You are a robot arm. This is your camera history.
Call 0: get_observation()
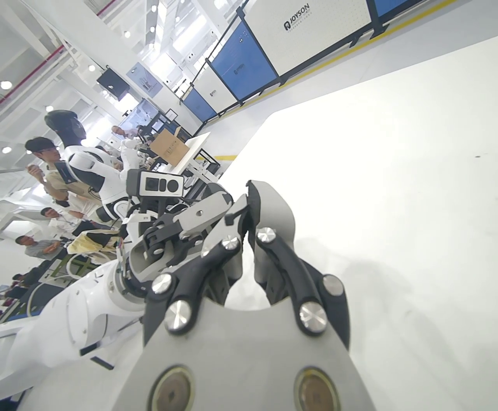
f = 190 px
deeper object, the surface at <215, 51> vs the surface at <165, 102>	The surface at <165, 102>.
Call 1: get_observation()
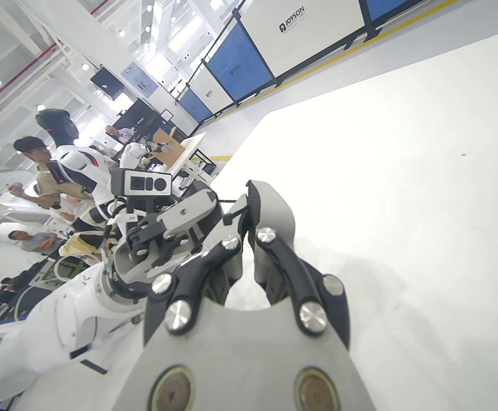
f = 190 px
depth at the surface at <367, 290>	0.18 m.
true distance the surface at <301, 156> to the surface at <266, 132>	0.24 m.
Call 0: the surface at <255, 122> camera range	2.67 m.
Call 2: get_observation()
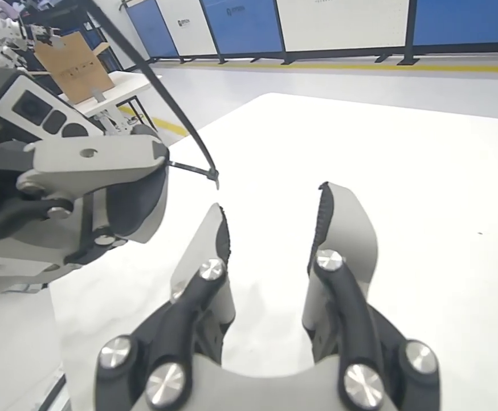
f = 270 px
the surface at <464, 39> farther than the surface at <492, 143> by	1.38 m.
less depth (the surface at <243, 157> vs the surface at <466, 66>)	The surface at <243, 157>.
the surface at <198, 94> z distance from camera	2.99 m.
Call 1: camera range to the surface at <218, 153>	2.89 m.
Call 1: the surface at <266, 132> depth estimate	0.57 m.
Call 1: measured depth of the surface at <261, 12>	2.17 m.
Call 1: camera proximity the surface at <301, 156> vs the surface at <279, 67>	The surface at <301, 156>.
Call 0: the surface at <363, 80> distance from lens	1.51 m.
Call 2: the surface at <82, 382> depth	0.24 m.
